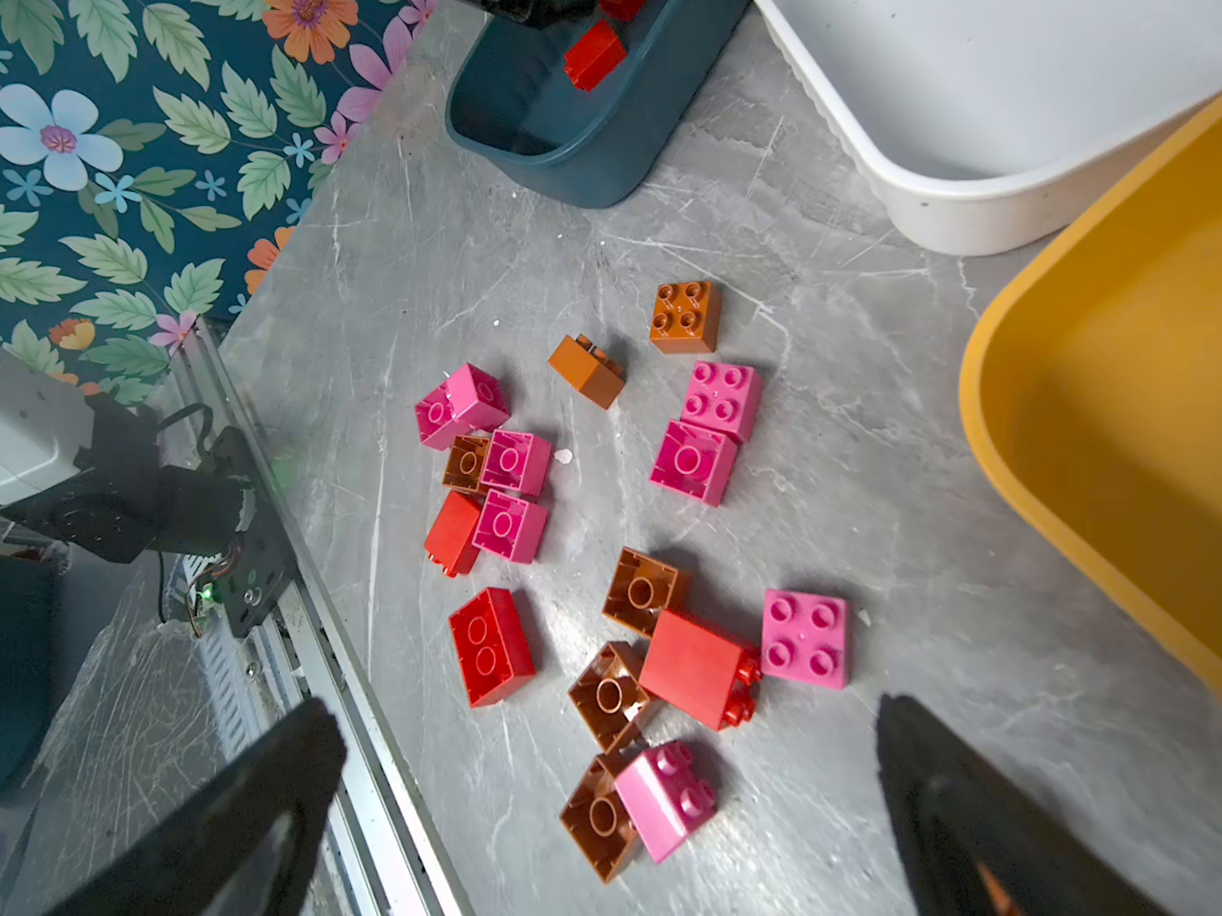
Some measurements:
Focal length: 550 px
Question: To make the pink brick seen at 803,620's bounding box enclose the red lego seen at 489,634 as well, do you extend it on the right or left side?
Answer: left

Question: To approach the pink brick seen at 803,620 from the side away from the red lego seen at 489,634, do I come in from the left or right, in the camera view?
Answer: right

